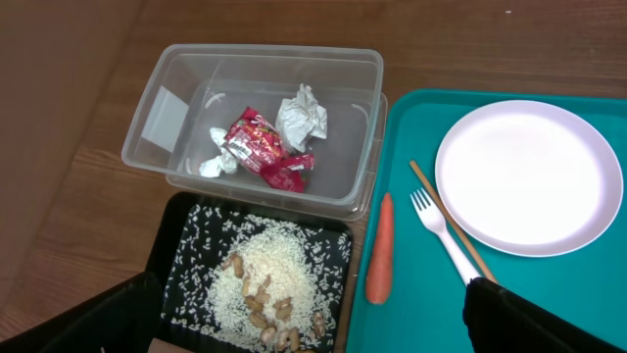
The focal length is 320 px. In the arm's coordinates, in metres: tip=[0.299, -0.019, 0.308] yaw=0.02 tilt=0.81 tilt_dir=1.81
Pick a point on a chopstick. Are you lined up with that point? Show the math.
Chopstick: at (456, 226)
Where the gripper would land if lowered straight down: (370, 287)
Error right in the image ≈ 0.102 m
Error up in the image ≈ 0.068 m
Image right, in the arm's axes = (cos(yaw), sin(yaw)) = (cos(0.02), sin(0.02)) = (1.000, 0.020)
Image up, in the arm's axes = (-sin(yaw), cos(yaw)) = (-0.020, 1.000)
Move = error right * image right + error up * image up = 0.102 * (1.000, 0.020) + 0.068 * (-0.020, 1.000) = (0.101, 0.070) m
New position = tip + move = (0.299, -0.019) + (0.101, 0.070) = (0.400, 0.051) m
Length of the move = sqrt(0.101^2 + 0.070^2) = 0.123 m
Lined up (within 0.02 m)? 0.123 >= 0.02, so no
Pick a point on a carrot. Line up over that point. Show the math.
Carrot: at (382, 259)
Where the gripper would land if lowered straight down: (370, 287)
Error right in the image ≈ 0.015 m
Error up in the image ≈ 0.031 m
Image right, in the arm's axes = (cos(yaw), sin(yaw)) = (cos(0.02), sin(0.02)) = (1.000, 0.020)
Image up, in the arm's axes = (-sin(yaw), cos(yaw)) = (-0.020, 1.000)
Move = error right * image right + error up * image up = 0.015 * (1.000, 0.020) + 0.031 * (-0.020, 1.000) = (0.014, 0.031) m
New position = tip + move = (0.299, -0.019) + (0.014, 0.031) = (0.313, 0.012) m
Length of the move = sqrt(0.014^2 + 0.031^2) = 0.034 m
Lined up before moving (within 0.02 m)? 0.034 >= 0.02, so no
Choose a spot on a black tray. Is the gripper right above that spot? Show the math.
Black tray: at (181, 202)
Where the gripper would land if lowered straight down: (370, 287)
Error right in the image ≈ -0.267 m
Error up in the image ≈ 0.114 m
Image right, in the arm's axes = (cos(yaw), sin(yaw)) = (cos(0.02), sin(0.02)) = (1.000, 0.020)
Image up, in the arm's axes = (-sin(yaw), cos(yaw)) = (-0.020, 1.000)
Move = error right * image right + error up * image up = -0.267 * (1.000, 0.020) + 0.114 * (-0.020, 1.000) = (-0.269, 0.109) m
New position = tip + move = (0.299, -0.019) + (-0.269, 0.109) = (0.030, 0.090) m
Length of the move = sqrt((-0.269)^2 + 0.109^2) = 0.290 m
Lined up (within 0.02 m)? 0.290 >= 0.02, so no
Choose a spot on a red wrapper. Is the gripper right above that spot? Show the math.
Red wrapper: at (253, 143)
Where the gripper would land if lowered straight down: (370, 287)
Error right in the image ≈ -0.147 m
Error up in the image ≈ 0.183 m
Image right, in the arm's axes = (cos(yaw), sin(yaw)) = (cos(0.02), sin(0.02)) = (1.000, 0.020)
Image up, in the arm's axes = (-sin(yaw), cos(yaw)) = (-0.020, 1.000)
Move = error right * image right + error up * image up = -0.147 * (1.000, 0.020) + 0.183 * (-0.020, 1.000) = (-0.151, 0.180) m
New position = tip + move = (0.299, -0.019) + (-0.151, 0.180) = (0.148, 0.161) m
Length of the move = sqrt((-0.151)^2 + 0.180^2) = 0.235 m
Lined up (within 0.02 m)? 0.235 >= 0.02, so no
